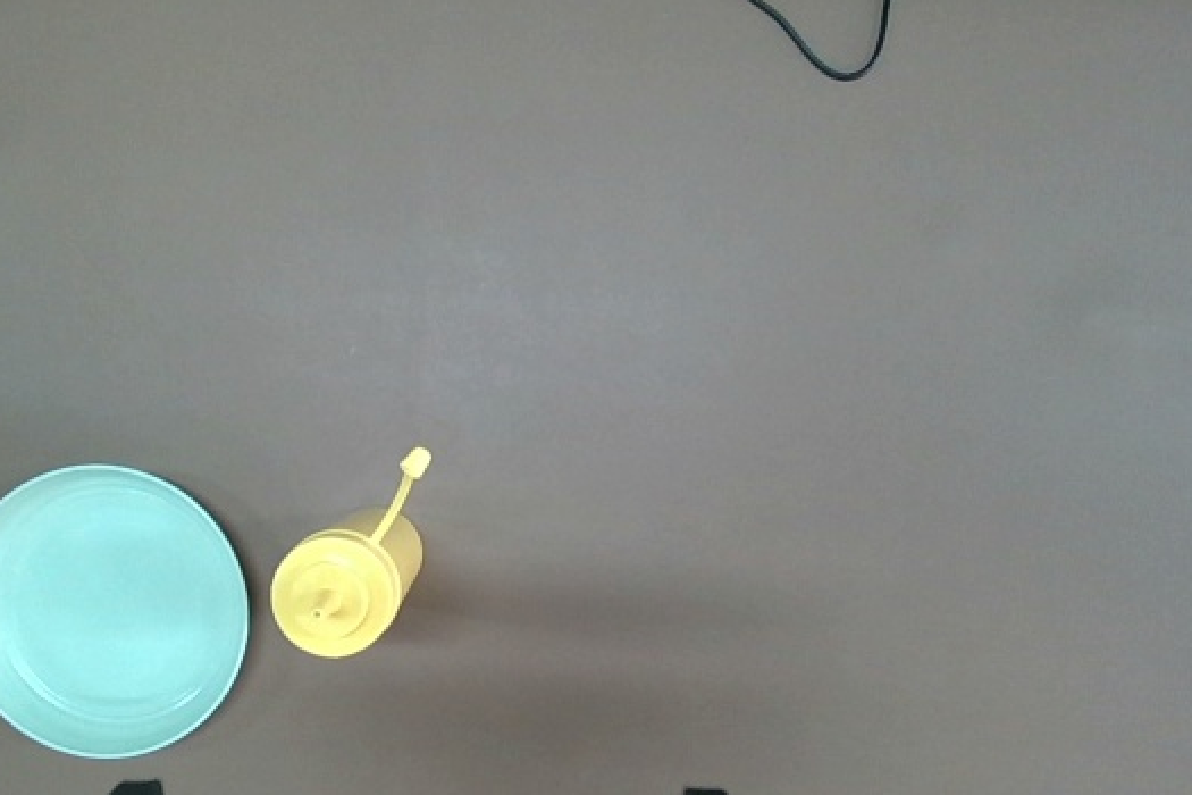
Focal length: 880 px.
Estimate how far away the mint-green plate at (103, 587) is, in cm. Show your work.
True size ≈ 19.6 cm
Edge pixels: (102, 466), (102, 757)
Size in pixels = 757 − 466 = 291 px
Distance from the camera = focal length × true size / size in pixels = 880 × 19.6 / 291 = 59.3 cm
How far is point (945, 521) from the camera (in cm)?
59.6
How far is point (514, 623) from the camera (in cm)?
60.4
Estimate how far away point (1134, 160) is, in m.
0.577
